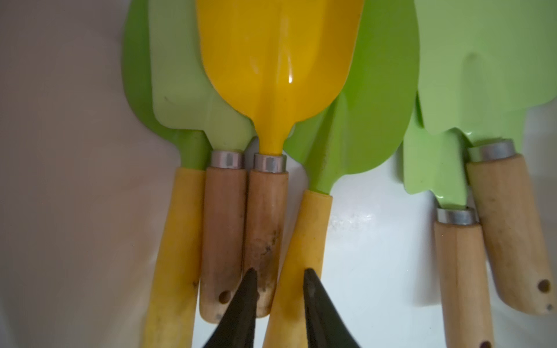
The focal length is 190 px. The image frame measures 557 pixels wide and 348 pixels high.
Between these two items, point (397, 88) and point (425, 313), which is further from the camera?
point (425, 313)

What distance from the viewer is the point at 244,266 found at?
104 millimetres

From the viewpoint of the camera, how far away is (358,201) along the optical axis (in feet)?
0.40

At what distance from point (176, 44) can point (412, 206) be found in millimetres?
155

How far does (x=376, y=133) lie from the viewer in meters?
0.10

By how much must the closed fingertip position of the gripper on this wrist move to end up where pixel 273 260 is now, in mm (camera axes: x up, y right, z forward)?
(7, -3, 7)

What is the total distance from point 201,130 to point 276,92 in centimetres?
4.3

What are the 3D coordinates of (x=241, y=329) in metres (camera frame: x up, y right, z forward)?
(-0.047, -0.012, 0.062)

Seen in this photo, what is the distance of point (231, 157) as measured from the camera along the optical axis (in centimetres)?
9.9

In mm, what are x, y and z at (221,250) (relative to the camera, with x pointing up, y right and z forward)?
(-38, -29, 99)

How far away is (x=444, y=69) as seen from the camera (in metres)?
0.10

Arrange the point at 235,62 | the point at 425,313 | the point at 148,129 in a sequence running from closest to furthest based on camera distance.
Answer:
1. the point at 235,62
2. the point at 148,129
3. the point at 425,313

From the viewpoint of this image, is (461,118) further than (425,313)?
No

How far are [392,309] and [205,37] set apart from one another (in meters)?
0.20

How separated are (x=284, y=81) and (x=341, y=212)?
8.0 cm

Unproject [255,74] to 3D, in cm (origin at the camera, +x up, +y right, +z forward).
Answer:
(4.1, -1.1, 8.9)

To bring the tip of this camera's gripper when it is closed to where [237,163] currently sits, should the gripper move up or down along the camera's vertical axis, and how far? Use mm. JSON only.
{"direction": "up", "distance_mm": 54}

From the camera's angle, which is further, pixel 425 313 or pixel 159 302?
pixel 425 313

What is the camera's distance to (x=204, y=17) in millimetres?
82

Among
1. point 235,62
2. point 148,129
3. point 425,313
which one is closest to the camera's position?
point 235,62

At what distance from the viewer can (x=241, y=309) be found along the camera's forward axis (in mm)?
69

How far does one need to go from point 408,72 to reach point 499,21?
52 mm

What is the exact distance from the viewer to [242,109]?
0.10 m

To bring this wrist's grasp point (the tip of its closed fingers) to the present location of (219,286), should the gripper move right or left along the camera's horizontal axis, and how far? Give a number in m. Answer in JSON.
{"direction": "left", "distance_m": 0.031}

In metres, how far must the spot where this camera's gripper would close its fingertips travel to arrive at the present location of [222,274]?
0.03

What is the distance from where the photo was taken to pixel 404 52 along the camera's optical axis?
95 millimetres

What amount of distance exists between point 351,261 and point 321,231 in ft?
0.16
